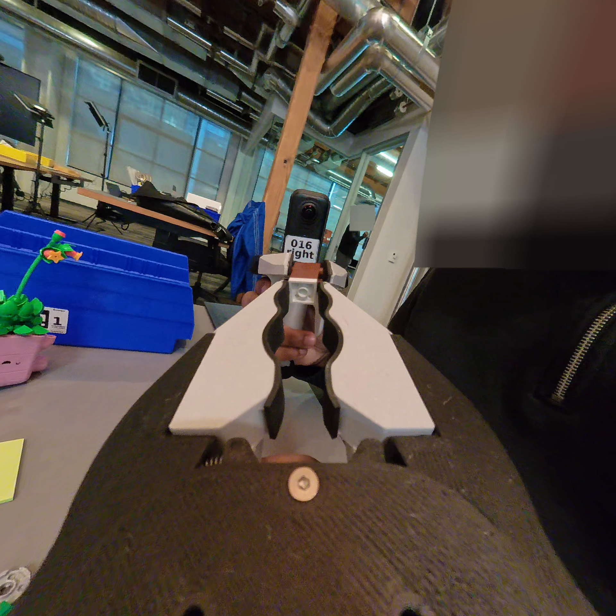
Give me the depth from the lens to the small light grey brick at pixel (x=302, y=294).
about 146 mm
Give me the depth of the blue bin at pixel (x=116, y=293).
about 291 mm
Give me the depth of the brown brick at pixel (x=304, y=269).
about 153 mm
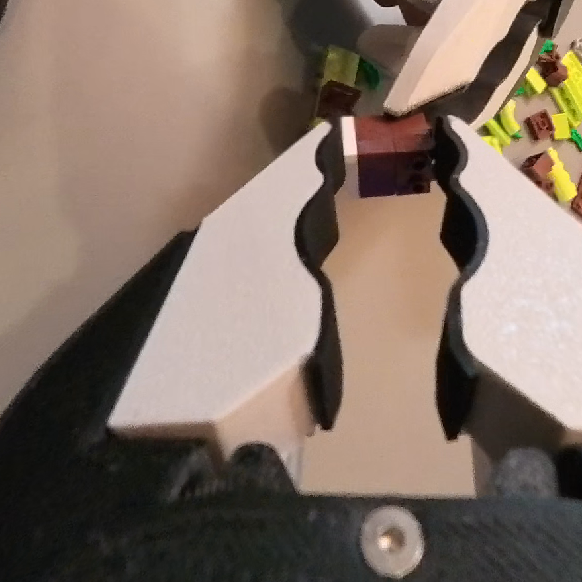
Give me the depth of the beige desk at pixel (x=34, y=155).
about 220 mm
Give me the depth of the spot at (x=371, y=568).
about 55 mm
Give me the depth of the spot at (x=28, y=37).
about 217 mm
